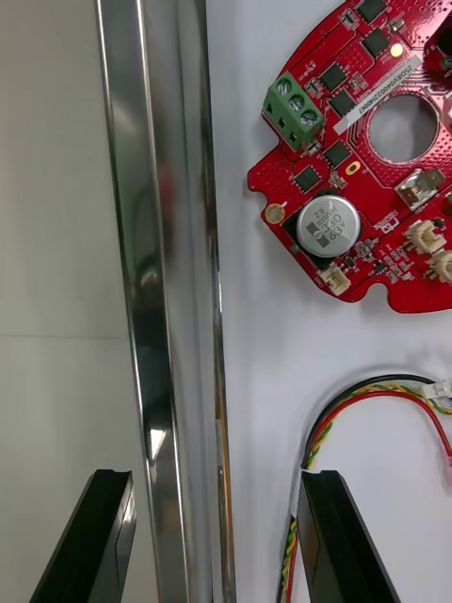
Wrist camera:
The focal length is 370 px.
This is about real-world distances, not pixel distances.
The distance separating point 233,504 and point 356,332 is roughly 8.7 centimeters.
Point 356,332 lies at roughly 12.9 centimeters from the camera.
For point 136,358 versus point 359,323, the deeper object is point 359,323.
